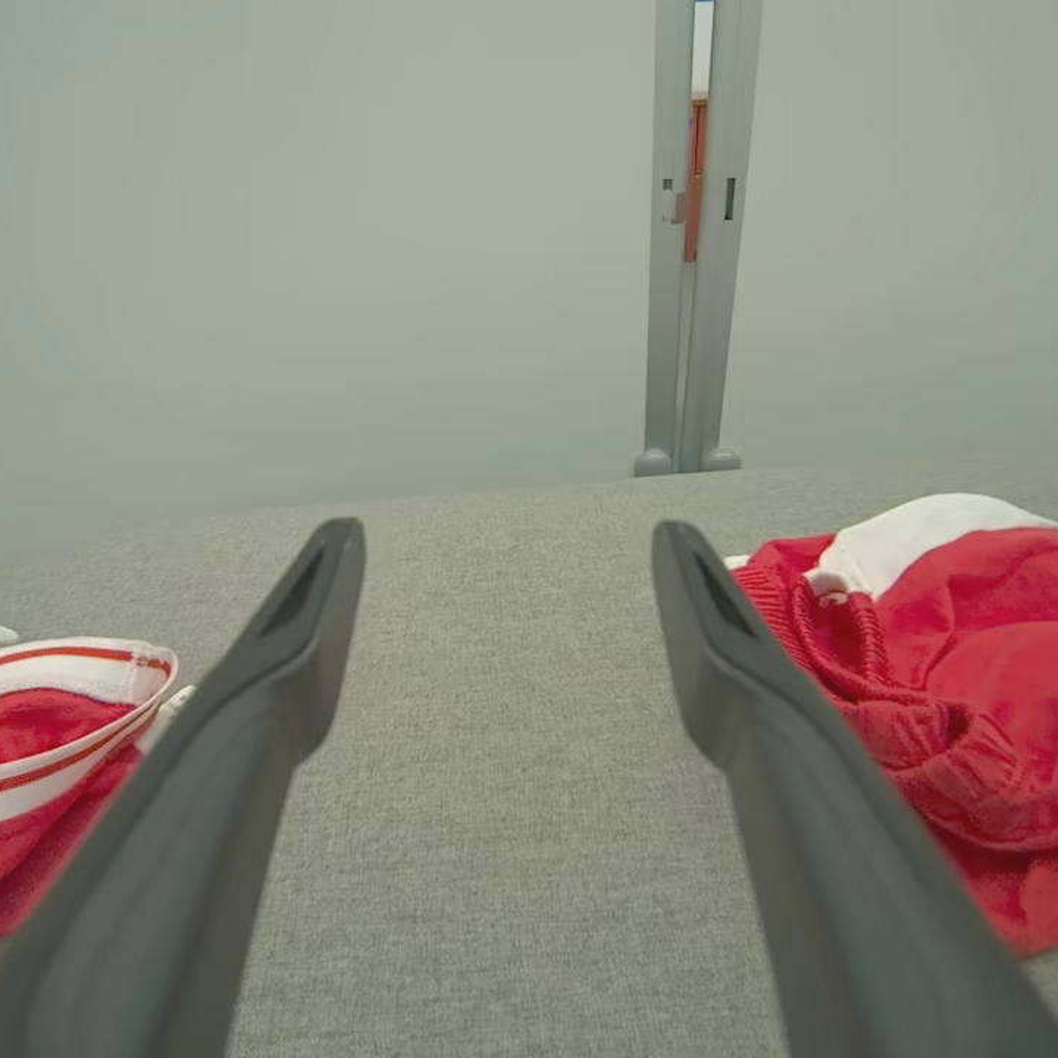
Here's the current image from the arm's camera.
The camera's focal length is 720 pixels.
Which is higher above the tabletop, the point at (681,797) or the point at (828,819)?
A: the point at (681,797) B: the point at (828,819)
B
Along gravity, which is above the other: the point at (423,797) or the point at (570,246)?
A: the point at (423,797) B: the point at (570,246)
B
